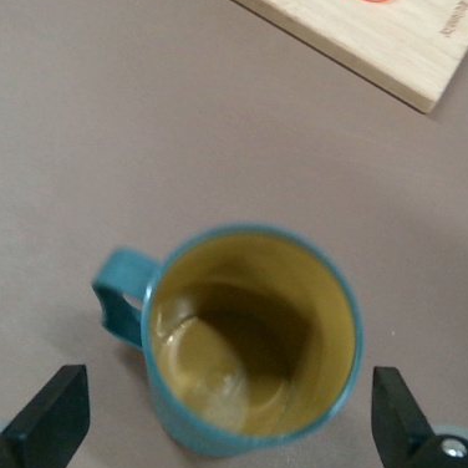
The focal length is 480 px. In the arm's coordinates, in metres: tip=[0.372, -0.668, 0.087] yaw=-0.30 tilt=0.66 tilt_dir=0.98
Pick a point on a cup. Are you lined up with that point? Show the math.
Cup: pixel (247, 327)
Going straight down, the gripper lands at: (203, 426)
Gap right in the picture ≈ 0.022 m
Gap up in the picture ≈ 0.051 m
Picture right, in the arm's axes = (cos(yaw), sin(yaw)) = (cos(-0.30), sin(-0.30)) = (0.955, -0.296)
Picture up, in the arm's axes = (-sin(yaw), cos(yaw)) = (0.296, 0.955)
Move = gap right × picture right + gap up × picture up = 0.022 × (0.955, -0.296) + 0.051 × (0.296, 0.955) = (0.036, 0.042) m
Target = tip + move = (0.372, -0.668) + (0.036, 0.042) = (0.408, -0.626) m
Length of the move = √(0.036² + 0.042²) = 0.055 m
Lined up (within 0.02 m)? 0.055 ≥ 0.02, so no
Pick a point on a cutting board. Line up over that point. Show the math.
Cutting board: pixel (407, 44)
Going straight down, the gripper lands at: (203, 426)
Gap right in the picture ≈ 0.160 m
Gap up in the picture ≈ 0.302 m
Picture right, in the arm's axes = (cos(yaw), sin(yaw)) = (cos(-0.30), sin(-0.30)) = (0.955, -0.296)
Picture up, in the arm's axes = (-sin(yaw), cos(yaw)) = (0.296, 0.955)
Move = gap right × picture right + gap up × picture up = 0.160 × (0.955, -0.296) + 0.302 × (0.296, 0.955) = (0.242, 0.241) m
Target = tip + move = (0.372, -0.668) + (0.242, 0.241) = (0.614, -0.427) m
Length of the move = √(0.242² + 0.241²) = 0.342 m
Lined up before the move (within 0.02 m)? 0.342 ≥ 0.02, so no
